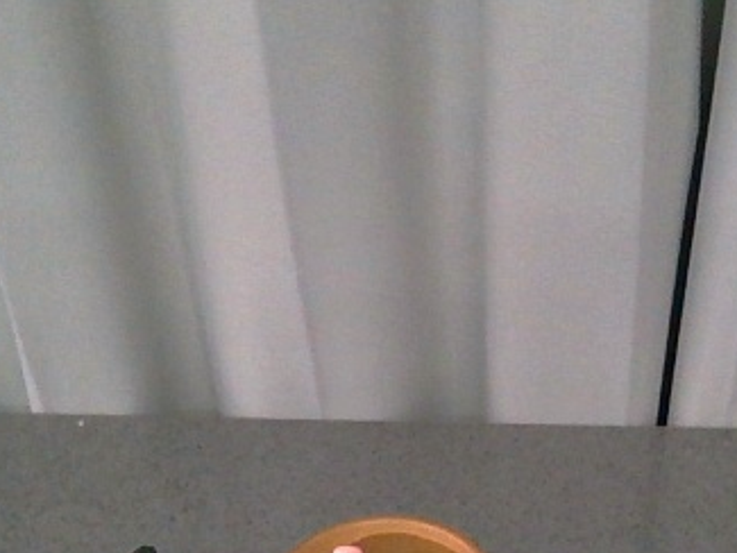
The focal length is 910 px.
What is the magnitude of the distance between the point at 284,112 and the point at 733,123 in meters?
0.265

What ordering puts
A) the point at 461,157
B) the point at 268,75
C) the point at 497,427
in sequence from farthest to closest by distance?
the point at 497,427 → the point at 461,157 → the point at 268,75

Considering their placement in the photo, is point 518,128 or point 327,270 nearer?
point 518,128

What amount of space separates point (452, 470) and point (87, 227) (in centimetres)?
28.7

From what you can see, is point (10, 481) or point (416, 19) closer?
point (416, 19)

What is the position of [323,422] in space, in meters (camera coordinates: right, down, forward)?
(-0.032, 0.104, 0.642)

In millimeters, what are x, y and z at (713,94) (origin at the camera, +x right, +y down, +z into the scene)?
(212, -112, 553)

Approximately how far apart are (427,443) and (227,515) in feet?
0.472

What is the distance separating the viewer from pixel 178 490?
1.896 ft

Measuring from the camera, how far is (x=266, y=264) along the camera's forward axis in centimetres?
59.7

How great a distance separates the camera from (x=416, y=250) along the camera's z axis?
61.0 centimetres

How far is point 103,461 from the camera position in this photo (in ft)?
2.015

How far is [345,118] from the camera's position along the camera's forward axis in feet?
1.832

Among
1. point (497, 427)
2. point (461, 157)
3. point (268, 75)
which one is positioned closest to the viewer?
point (268, 75)

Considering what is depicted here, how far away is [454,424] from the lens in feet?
2.071

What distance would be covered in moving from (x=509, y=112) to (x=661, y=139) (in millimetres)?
92

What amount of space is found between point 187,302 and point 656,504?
0.357 metres

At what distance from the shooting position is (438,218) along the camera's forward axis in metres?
0.606

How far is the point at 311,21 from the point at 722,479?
0.376m

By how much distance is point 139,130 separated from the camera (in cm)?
61.5

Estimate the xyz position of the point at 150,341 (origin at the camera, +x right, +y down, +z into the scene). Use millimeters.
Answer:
(-157, 48, 670)

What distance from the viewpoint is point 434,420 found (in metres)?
0.667

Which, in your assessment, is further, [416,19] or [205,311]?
[205,311]
